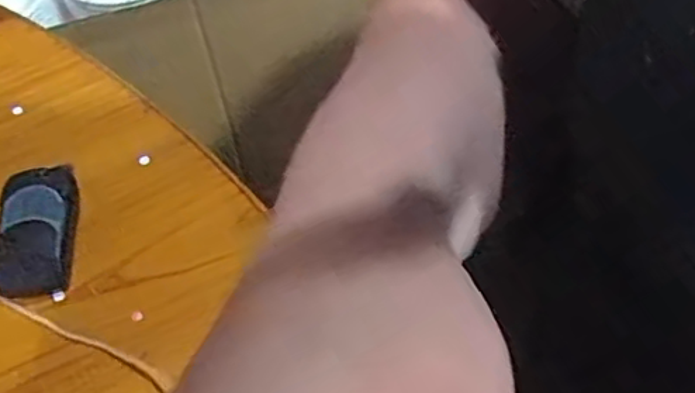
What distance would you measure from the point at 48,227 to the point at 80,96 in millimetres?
86

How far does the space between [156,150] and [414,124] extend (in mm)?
170

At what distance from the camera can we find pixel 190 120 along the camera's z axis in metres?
0.61

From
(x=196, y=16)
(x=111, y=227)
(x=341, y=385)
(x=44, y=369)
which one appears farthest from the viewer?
(x=196, y=16)

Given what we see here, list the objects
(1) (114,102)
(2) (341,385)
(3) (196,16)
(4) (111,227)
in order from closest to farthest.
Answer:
(2) (341,385)
(4) (111,227)
(1) (114,102)
(3) (196,16)

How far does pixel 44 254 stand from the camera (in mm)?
359

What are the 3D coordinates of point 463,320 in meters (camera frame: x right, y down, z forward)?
(0.027, 0.028, 0.183)

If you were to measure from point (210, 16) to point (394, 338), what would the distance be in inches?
16.88

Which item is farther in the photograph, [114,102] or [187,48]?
[187,48]

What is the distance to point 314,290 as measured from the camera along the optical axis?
0.18 m

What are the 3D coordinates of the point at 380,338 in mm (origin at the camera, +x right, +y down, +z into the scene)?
(7, 31, 174)

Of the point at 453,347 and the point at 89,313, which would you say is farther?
the point at 89,313

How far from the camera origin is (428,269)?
186mm

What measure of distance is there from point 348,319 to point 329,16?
0.46 metres

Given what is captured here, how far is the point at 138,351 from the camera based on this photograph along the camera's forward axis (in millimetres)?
340

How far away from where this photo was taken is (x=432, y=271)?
0.611 ft

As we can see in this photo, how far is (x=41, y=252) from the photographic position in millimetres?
359

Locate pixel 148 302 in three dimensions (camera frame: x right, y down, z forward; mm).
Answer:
(-88, 47, 352)

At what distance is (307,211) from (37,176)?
0.730ft

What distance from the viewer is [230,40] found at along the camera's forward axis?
1.893 feet

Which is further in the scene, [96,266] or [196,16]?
[196,16]

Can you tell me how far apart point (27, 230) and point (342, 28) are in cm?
32.4

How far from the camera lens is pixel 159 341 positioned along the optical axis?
342mm
